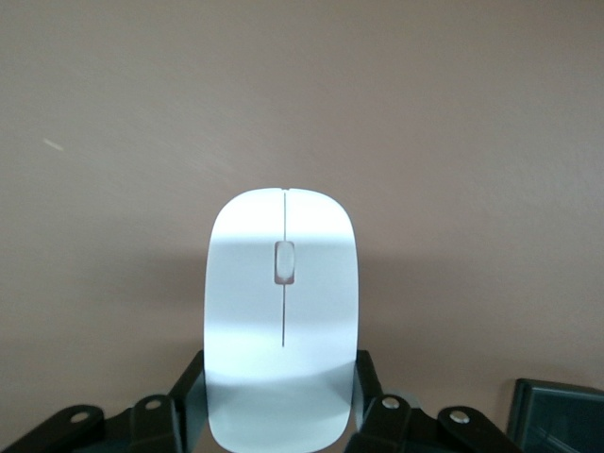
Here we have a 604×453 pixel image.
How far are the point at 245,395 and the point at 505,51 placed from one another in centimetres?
27.4

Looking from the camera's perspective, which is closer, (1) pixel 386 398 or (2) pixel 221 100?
(1) pixel 386 398

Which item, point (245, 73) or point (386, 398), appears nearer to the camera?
point (386, 398)

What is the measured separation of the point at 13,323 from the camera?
0.218m

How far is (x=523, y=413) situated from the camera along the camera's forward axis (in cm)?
26.3

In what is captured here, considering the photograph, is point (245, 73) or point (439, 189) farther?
point (439, 189)

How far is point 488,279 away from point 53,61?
315mm

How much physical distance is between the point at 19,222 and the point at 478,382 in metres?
0.323

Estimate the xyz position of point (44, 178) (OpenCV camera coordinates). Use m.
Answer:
(-0.155, -0.031, 0.216)

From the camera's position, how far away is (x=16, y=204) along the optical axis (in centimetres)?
21.4

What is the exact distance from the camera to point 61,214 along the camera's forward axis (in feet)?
0.717

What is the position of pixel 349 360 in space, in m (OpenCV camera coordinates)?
(0.017, 0.050, 0.139)

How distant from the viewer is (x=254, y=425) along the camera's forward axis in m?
0.140

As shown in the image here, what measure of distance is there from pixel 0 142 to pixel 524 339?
370mm

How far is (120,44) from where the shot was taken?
0.218 m

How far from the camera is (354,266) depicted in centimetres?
14.2

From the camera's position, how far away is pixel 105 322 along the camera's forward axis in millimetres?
226

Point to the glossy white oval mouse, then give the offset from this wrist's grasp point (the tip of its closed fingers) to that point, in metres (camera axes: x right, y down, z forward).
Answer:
[280,317], offset (0.001, -0.030, -0.028)
